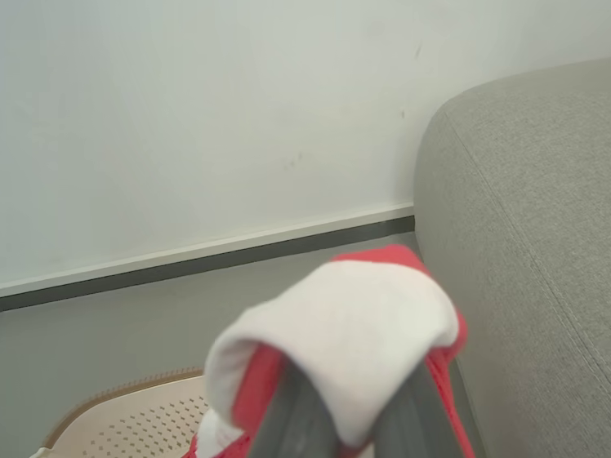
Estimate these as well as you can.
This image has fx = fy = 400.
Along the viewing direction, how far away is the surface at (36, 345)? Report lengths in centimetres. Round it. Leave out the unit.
83
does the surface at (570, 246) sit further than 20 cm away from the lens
yes
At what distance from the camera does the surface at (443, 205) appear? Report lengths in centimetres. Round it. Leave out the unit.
45
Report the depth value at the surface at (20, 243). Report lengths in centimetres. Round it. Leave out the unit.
82
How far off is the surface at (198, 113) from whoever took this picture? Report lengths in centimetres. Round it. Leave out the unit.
67
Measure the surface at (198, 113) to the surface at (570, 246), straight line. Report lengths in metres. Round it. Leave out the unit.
0.57
